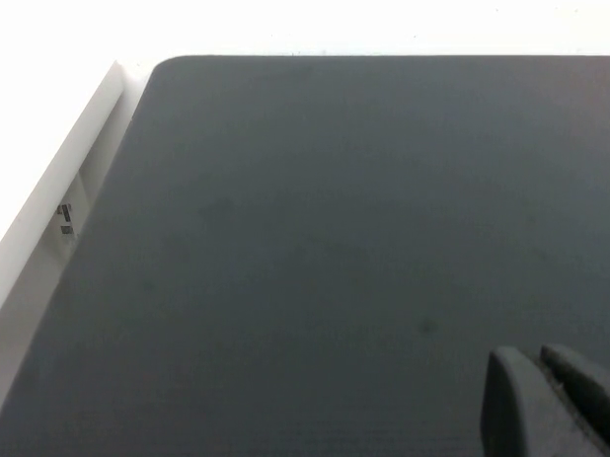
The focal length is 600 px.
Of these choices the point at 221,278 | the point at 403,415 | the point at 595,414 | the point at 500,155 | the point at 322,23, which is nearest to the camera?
the point at 595,414

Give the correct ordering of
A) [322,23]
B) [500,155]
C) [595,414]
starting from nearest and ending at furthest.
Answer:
1. [595,414]
2. [500,155]
3. [322,23]

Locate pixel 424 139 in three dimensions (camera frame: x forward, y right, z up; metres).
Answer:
(0.421, 0.084, 0.062)

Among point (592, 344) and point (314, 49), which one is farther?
point (314, 49)

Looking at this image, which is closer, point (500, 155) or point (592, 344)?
point (592, 344)

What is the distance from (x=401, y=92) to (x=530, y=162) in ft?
0.387

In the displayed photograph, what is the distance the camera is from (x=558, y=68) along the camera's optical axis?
527 mm

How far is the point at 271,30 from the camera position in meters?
0.545

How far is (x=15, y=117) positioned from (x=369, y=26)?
0.308 meters

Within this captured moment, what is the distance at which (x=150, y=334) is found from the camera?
0.910ft

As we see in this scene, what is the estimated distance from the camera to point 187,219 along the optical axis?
0.340 meters

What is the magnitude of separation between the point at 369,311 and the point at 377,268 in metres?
0.031

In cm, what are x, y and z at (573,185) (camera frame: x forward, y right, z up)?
(39.2, 17.3, 2.8)

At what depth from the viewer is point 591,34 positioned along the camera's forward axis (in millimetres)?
565

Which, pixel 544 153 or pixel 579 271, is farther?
pixel 544 153

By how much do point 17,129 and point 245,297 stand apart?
0.833ft

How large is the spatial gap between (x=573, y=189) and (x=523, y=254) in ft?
0.270

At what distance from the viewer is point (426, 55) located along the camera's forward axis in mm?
532

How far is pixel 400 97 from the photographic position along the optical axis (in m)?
0.468

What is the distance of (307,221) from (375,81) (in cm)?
18.9

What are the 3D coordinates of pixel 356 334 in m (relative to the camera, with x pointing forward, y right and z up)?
(0.284, 0.025, -0.050)

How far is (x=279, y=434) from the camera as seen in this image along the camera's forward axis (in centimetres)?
24.3

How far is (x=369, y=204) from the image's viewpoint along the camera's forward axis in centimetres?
36.1
